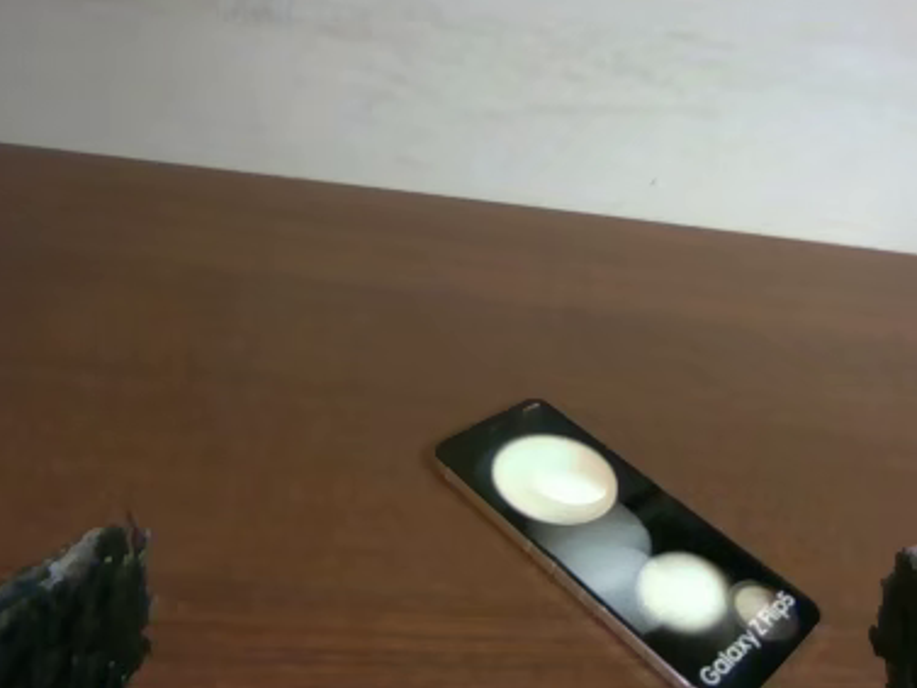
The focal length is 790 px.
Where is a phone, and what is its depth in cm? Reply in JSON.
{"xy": [709, 616], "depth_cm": 30.3}
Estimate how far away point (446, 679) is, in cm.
26.9
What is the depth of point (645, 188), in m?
0.619
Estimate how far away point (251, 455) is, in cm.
34.6
